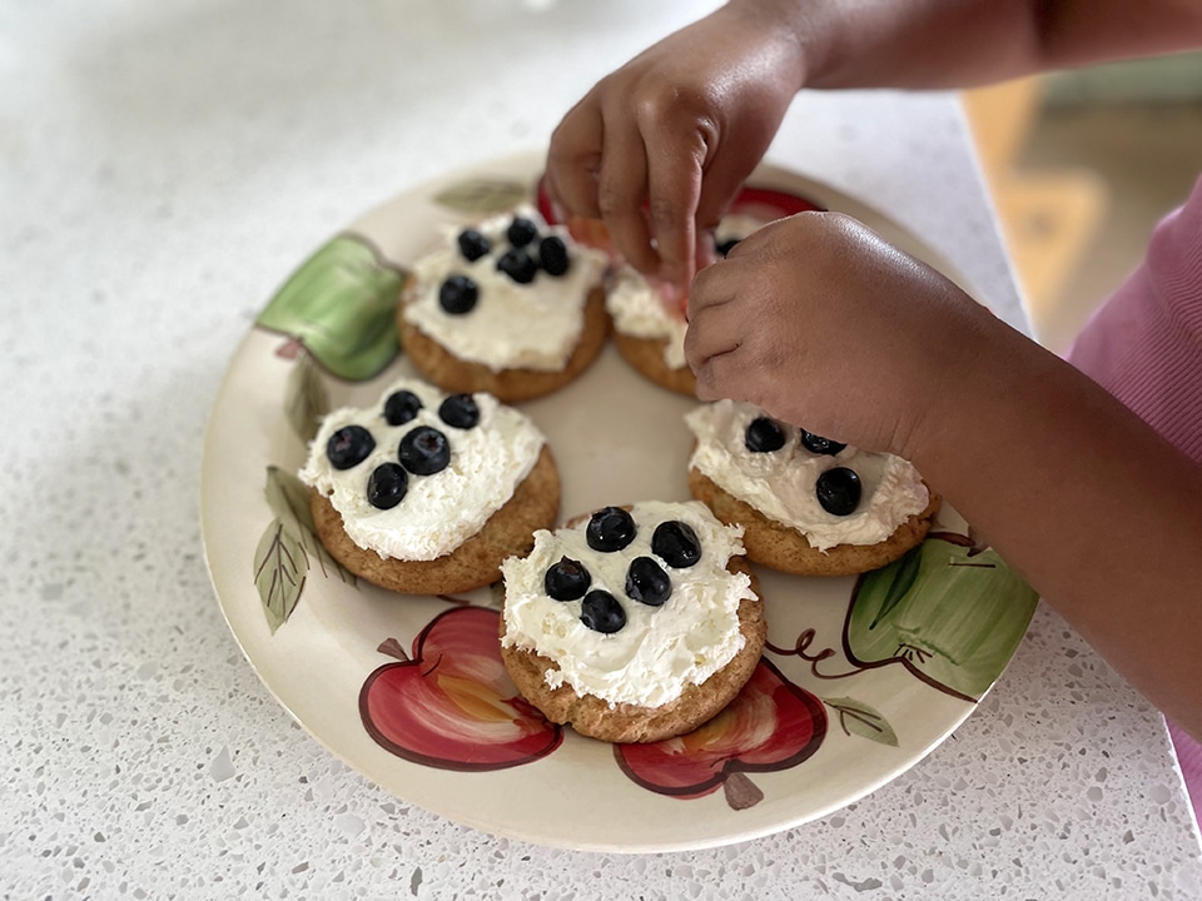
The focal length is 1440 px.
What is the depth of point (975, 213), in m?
0.538
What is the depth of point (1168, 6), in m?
0.448
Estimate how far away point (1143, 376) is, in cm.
43.0
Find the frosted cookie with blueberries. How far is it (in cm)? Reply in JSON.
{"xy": [634, 621], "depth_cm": 40.1}
